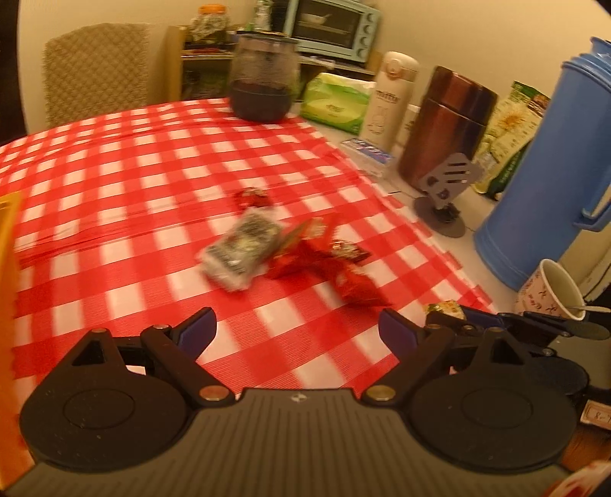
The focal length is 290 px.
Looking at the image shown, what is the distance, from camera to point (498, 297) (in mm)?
281

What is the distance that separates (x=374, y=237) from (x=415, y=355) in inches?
9.46

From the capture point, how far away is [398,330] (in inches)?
4.56

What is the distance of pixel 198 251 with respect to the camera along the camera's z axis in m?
0.246

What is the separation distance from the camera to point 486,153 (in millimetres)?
480

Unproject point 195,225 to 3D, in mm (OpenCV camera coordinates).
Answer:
(-100, -16, 268)

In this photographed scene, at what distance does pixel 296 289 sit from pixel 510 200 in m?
0.295

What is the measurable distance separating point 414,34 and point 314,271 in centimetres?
120.9

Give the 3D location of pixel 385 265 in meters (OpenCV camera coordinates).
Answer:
(0.090, 0.025, 0.281)

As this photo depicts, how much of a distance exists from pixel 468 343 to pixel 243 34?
1.741ft

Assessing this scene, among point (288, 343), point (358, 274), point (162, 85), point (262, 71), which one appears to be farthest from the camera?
point (162, 85)

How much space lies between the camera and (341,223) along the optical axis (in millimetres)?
315

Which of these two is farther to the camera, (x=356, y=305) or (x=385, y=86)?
(x=385, y=86)

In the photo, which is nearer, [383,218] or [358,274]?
[358,274]

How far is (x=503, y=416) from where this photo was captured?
0.136ft

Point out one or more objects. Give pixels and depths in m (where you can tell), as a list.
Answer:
- silver-grey packet (240,249): 0.232 m
- small red sweet (251,197): 0.297 m
- orange-yellow container (7,267)
- red-and-white checked tablecloth (114,183): 0.291 m

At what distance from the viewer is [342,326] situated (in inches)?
8.66

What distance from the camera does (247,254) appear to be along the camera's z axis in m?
0.231
